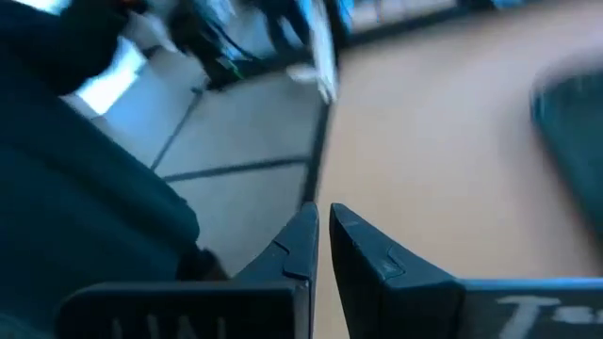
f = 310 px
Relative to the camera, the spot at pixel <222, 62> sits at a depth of 24 in.
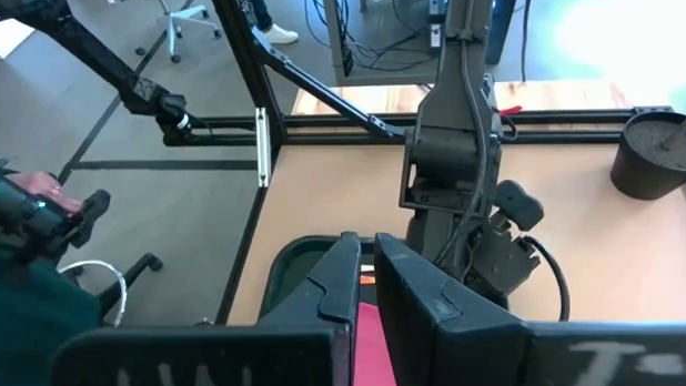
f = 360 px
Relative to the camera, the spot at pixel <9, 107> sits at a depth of 114 in.
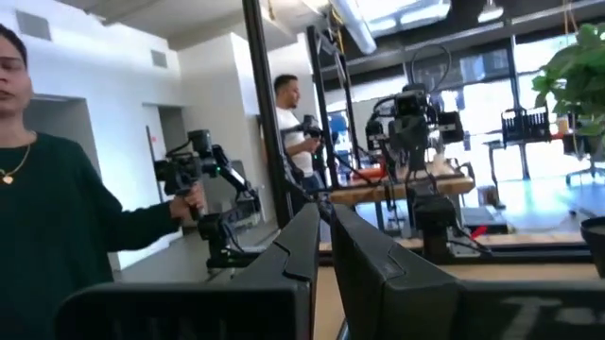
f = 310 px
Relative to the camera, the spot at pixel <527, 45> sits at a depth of 102 in.
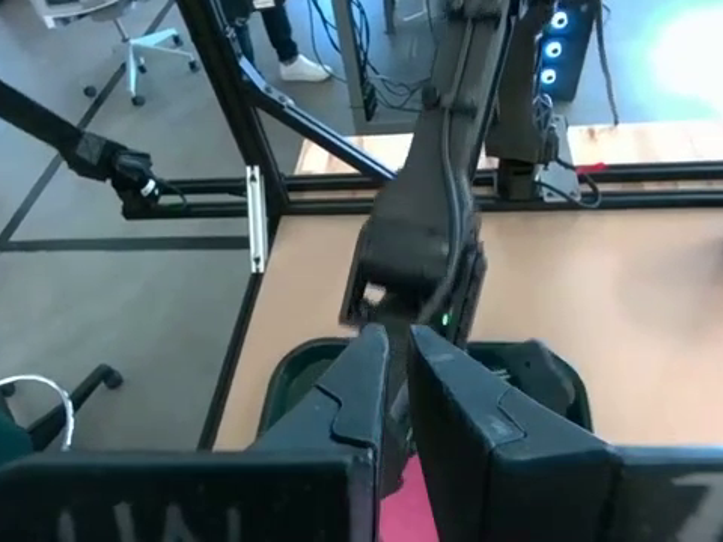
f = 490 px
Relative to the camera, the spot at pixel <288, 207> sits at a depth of 32 in.
